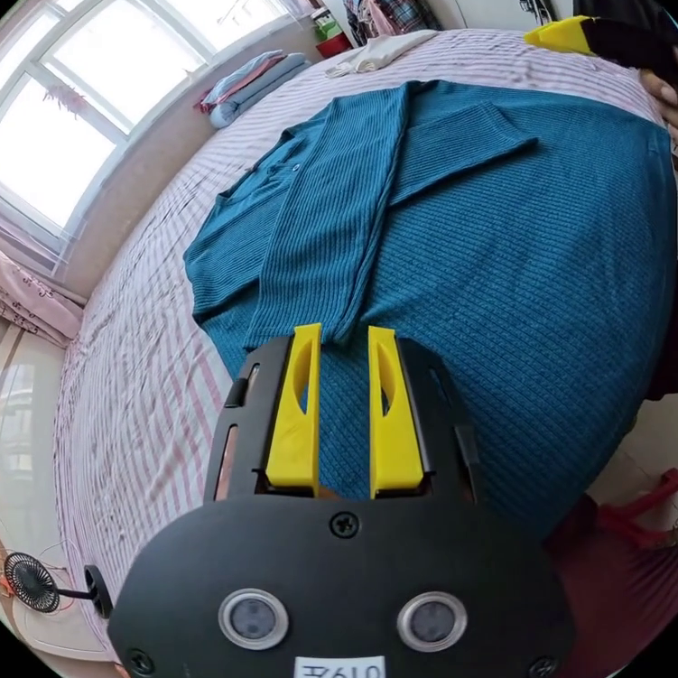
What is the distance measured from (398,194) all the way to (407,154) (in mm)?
101

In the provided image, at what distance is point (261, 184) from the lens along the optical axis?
0.53 meters

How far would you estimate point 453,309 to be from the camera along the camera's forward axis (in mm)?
212

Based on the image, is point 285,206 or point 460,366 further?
point 285,206

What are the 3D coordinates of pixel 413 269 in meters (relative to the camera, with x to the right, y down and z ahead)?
(0.078, -0.072, 0.250)

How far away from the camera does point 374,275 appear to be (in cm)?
27.4

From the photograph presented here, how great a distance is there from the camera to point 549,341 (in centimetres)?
15.8

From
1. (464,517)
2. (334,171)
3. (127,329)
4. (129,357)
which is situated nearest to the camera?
(464,517)

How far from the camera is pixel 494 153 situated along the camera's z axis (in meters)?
0.24

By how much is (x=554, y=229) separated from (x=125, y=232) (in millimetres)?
2796

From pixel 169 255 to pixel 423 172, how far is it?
84.5 cm

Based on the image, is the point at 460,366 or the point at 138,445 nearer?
the point at 460,366

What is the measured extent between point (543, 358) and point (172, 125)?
2829 millimetres

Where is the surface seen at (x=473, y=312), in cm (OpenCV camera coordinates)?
(11.6, -2.2, 20.1)

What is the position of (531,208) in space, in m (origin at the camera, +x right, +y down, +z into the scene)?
(0.204, -0.136, 0.200)

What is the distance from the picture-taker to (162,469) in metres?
0.36

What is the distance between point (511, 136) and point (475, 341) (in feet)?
1.02

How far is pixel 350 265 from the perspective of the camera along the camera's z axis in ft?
0.95

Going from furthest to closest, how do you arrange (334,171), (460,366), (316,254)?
(334,171), (316,254), (460,366)

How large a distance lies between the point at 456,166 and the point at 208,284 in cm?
45.3

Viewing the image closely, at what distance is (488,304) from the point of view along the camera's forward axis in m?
0.20

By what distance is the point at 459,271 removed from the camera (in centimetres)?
22.2

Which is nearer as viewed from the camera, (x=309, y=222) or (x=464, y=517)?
(x=464, y=517)
